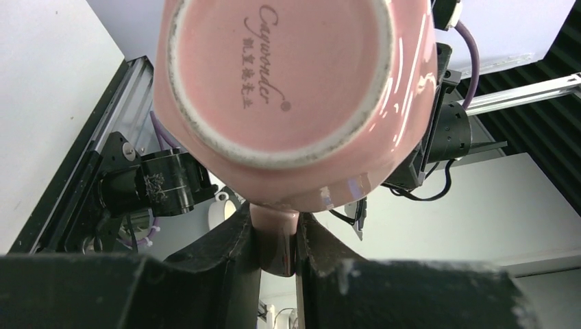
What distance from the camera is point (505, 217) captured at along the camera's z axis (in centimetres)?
221.2

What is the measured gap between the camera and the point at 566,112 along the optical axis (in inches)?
83.06

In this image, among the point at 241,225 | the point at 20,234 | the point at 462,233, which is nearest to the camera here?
the point at 241,225

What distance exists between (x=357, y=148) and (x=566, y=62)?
277.9 cm

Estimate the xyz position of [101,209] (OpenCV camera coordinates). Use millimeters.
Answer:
(-246, 54, 386)

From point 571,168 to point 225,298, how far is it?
9.584 ft

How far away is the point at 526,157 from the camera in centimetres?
247.4

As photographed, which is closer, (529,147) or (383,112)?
(383,112)

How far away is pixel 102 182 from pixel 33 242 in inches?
4.11

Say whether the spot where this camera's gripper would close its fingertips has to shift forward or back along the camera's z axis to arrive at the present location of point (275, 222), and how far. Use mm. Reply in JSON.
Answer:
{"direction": "back", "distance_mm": 43}

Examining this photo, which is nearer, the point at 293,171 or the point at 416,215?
the point at 293,171

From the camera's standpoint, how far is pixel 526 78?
239.0 centimetres

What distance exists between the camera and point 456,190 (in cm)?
239.2

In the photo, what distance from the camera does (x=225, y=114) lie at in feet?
0.267

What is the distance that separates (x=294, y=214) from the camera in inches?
4.24

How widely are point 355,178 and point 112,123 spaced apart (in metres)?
0.477

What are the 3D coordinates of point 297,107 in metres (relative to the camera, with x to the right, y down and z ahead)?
(0.002, -0.016, 0.079)

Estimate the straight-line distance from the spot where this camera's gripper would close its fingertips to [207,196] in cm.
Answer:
26.0

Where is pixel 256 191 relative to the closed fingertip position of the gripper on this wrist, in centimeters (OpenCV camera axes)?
(-0.5, -1.0, -6.0)

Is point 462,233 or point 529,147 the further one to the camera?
point 529,147

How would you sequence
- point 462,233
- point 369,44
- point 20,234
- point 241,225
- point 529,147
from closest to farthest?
point 369,44
point 241,225
point 20,234
point 462,233
point 529,147

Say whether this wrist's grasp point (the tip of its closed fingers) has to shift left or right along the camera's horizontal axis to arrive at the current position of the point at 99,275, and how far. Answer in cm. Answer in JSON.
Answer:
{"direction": "left", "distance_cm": 1.6}

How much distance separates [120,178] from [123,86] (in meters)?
0.209

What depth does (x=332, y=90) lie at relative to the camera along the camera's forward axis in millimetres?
78

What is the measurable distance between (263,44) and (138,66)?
0.584 meters

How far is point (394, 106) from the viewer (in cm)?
8.1

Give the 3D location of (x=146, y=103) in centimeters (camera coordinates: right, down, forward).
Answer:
(-27.2, -12.4, 56.4)
